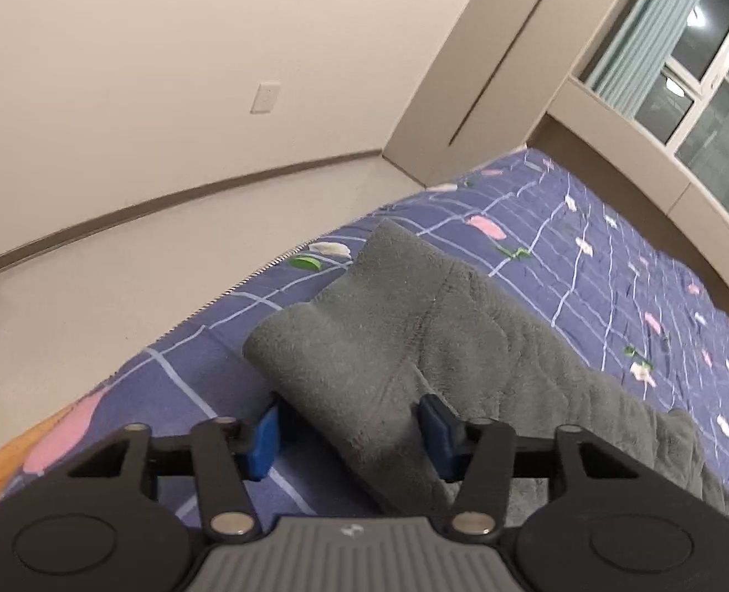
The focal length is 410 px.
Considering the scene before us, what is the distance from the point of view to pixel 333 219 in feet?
4.60

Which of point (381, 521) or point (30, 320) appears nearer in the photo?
point (381, 521)

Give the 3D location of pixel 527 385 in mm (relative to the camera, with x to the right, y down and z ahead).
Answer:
(80, 44, 187)

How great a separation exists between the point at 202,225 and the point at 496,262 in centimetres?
93.2

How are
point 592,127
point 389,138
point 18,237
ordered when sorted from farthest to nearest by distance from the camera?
point 389,138, point 592,127, point 18,237

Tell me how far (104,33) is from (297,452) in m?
0.82

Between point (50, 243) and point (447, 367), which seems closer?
point (447, 367)

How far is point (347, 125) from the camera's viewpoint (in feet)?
5.06

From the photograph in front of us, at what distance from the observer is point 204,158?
104.5 cm

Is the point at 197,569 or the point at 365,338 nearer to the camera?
the point at 197,569

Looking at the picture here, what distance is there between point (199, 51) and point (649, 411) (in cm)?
101.4

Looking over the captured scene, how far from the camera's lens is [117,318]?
2.495 feet

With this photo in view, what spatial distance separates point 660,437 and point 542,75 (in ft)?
5.66

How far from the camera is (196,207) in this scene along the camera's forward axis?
110.8 cm

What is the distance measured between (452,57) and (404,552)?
6.546 feet

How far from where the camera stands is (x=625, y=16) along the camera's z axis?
1.44 m

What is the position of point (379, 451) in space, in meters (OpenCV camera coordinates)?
(0.005, 0.055, 0.138)

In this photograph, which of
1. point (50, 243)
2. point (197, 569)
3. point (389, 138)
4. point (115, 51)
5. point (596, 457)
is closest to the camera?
point (197, 569)

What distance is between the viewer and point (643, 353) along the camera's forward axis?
41.7 centimetres

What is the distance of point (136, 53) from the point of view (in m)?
0.63

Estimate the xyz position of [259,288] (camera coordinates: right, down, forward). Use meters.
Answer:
(-0.062, -0.005, 0.238)

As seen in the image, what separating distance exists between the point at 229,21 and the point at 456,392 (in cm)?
96.3

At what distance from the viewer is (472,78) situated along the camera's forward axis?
1.64 metres
